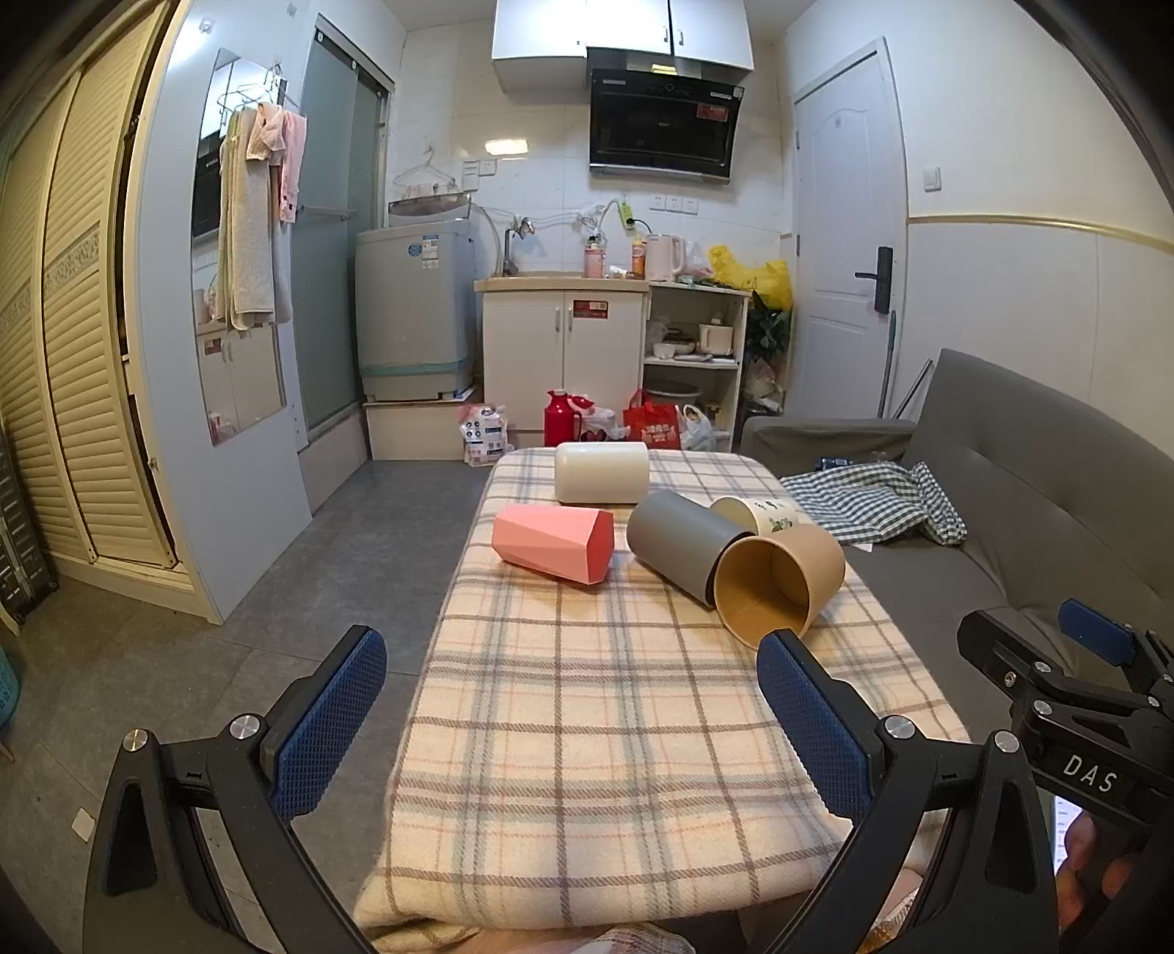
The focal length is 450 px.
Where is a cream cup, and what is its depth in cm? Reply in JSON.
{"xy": [602, 474], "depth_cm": 49.3}
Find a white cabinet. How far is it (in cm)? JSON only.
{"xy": [562, 353], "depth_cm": 191.4}
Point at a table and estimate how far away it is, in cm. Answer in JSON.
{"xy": [588, 771], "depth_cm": 22.7}
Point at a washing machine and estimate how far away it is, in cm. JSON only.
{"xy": [415, 309], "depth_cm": 171.0}
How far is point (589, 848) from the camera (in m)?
0.181
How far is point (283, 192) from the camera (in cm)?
89.4
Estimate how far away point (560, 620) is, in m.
0.348
